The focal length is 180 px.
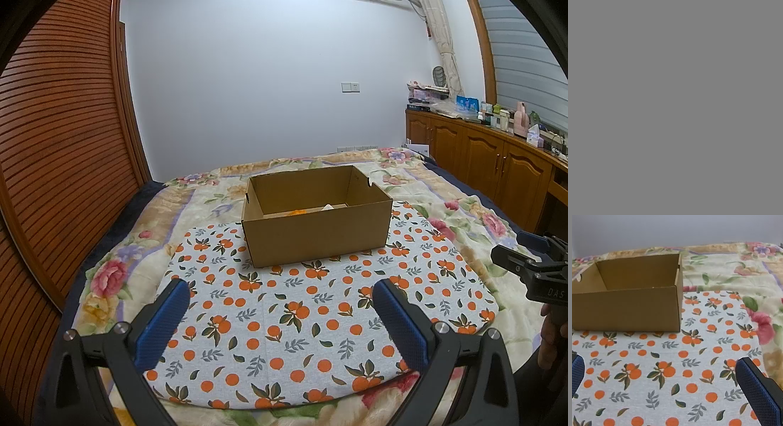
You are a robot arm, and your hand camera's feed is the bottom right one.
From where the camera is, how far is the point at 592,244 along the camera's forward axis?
5.968ft

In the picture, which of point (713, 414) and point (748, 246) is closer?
point (713, 414)

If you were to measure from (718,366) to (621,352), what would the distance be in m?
0.212

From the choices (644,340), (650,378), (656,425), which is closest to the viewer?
(656,425)

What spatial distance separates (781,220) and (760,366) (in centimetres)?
192.8

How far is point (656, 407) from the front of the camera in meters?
0.286

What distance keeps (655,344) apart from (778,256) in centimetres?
89.2

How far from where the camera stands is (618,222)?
1.661 meters

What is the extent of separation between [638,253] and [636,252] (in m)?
0.022

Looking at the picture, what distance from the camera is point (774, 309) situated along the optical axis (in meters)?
0.505

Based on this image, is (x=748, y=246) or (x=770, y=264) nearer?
(x=770, y=264)

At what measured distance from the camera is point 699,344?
0.404 meters

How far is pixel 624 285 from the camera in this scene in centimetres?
62.6

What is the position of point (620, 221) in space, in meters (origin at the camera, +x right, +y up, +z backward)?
(-0.594, 1.053, -1.656)

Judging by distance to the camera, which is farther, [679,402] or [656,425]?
[679,402]

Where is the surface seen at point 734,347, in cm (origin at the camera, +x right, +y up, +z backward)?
(12.6, -6.1, -38.3)

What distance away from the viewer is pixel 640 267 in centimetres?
58.2

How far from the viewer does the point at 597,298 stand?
1.271 ft

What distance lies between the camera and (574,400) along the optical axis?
0.943 feet

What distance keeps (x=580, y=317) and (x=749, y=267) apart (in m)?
0.744

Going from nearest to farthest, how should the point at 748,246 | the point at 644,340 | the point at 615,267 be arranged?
1. the point at 644,340
2. the point at 615,267
3. the point at 748,246

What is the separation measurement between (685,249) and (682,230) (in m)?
0.857

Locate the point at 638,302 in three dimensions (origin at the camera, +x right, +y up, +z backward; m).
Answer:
(-0.086, 0.039, -0.391)
